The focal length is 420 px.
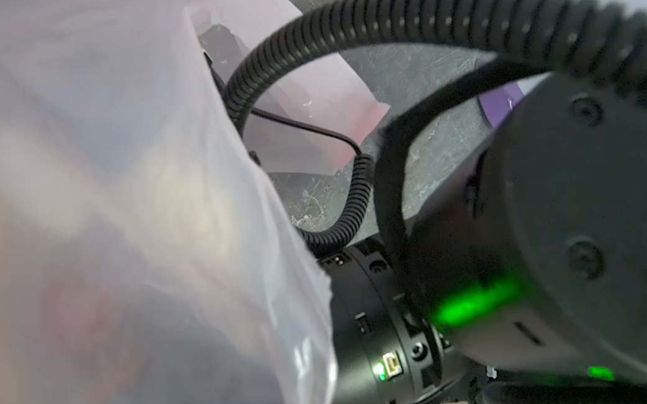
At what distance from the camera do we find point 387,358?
12.4 centimetres

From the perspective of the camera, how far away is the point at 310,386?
0.085 meters

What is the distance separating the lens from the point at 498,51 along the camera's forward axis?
0.219ft

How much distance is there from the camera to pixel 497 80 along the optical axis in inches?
3.50
